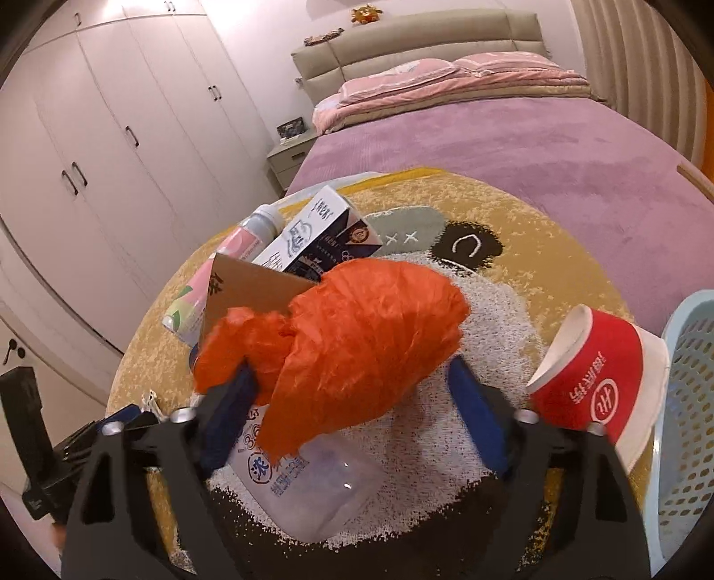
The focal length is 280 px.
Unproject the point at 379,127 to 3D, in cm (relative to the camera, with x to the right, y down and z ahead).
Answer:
(10.2, -74.5, 110.6)

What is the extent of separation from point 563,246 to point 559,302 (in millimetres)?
52

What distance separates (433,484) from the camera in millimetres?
105

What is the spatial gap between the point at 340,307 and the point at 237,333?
1.56 inches

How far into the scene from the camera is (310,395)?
0.089 meters

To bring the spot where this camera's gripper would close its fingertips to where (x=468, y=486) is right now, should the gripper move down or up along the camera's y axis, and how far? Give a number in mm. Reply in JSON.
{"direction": "down", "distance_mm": 58}

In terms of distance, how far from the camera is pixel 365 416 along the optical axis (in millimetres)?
101

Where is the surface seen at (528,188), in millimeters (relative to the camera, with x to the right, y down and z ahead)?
(383, -227, 498)

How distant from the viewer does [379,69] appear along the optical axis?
1396mm

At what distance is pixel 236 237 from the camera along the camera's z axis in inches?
10.27

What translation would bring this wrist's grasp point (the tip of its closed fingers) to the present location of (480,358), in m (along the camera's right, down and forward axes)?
(0.068, 0.002, 0.010)

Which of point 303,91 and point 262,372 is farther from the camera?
point 303,91

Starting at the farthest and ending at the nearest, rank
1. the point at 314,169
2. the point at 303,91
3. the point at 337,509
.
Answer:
1. the point at 303,91
2. the point at 314,169
3. the point at 337,509

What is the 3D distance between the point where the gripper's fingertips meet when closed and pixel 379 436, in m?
0.043

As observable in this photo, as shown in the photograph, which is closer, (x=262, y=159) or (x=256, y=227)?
(x=256, y=227)

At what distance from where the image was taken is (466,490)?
3.82 inches

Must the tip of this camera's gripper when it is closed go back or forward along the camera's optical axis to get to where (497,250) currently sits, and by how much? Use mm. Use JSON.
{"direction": "forward", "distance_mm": 50}

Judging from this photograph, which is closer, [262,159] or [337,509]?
[337,509]

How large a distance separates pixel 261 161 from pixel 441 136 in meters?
1.529

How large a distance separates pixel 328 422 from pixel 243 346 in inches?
1.68

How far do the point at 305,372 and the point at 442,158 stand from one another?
2.569 ft

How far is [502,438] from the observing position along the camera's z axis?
0.207ft

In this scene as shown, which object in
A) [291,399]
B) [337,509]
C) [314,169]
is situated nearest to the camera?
[291,399]

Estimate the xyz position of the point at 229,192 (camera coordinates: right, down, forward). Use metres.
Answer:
(-0.785, -0.598, 1.486)

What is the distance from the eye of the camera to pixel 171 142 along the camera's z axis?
3.365 feet

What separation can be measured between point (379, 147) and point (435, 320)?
970 mm

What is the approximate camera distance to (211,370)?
0.091m
